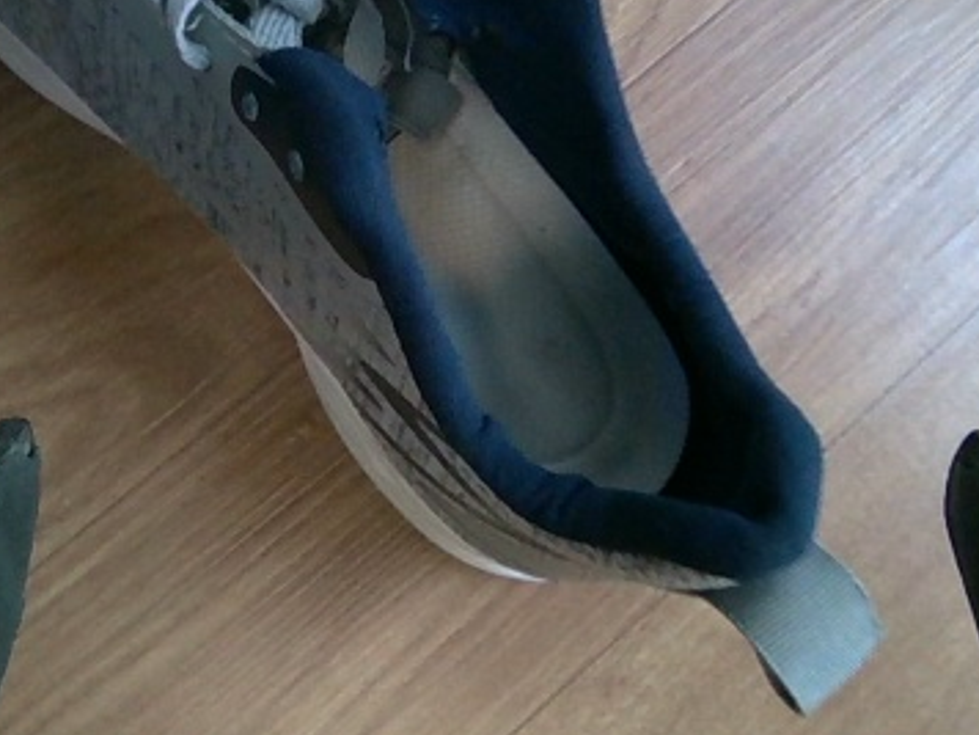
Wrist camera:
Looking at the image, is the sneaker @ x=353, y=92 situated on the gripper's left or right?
left

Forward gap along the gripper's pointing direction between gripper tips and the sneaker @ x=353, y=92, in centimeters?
around 8.2 centimeters

